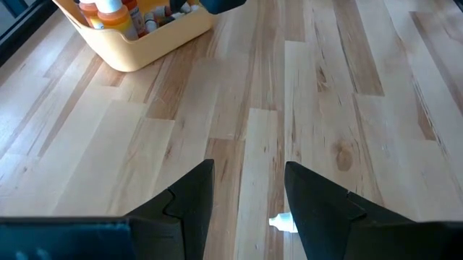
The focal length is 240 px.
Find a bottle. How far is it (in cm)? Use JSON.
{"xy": [116, 24], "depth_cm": 27.3}
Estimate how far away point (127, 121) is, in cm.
28.6
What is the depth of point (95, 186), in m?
0.240
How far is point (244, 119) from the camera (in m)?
0.288
